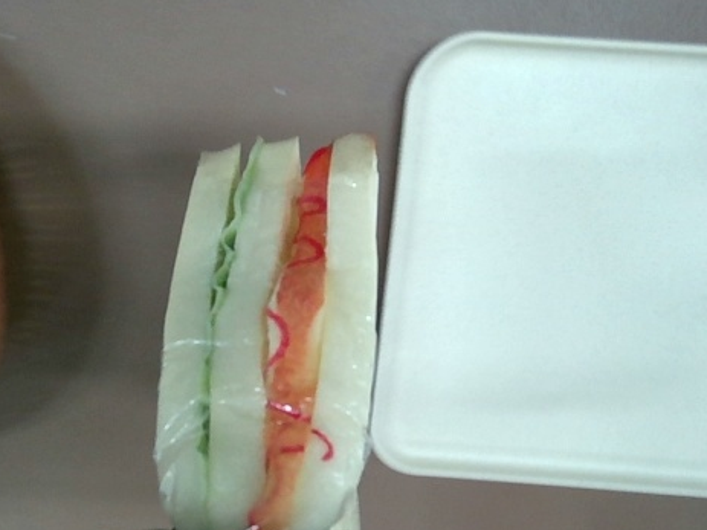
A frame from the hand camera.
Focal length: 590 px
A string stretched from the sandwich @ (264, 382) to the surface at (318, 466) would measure 2.1 centimetres.
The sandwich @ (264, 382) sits 12.5 centimetres from the camera.
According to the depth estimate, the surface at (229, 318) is 13.4 centimetres from the camera.
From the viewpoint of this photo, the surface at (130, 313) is 36.1 centimetres away.
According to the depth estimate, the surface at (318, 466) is 11.8 centimetres from the camera.
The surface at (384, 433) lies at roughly 38.3 centimetres from the camera.
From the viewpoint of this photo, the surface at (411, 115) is 32.2 centimetres away.
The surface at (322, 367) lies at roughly 12.8 centimetres from the camera.
